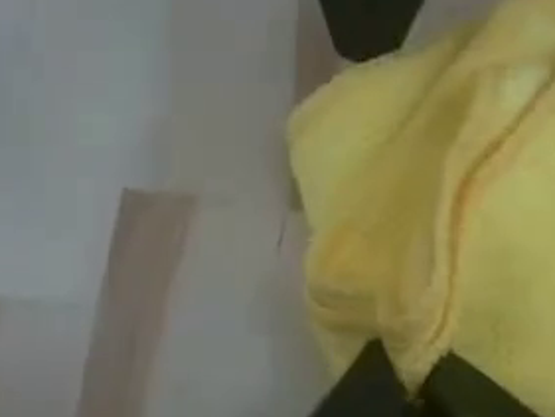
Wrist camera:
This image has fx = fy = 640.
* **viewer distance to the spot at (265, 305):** 129 mm
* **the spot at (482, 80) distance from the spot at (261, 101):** 50 mm
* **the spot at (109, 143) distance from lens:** 143 mm
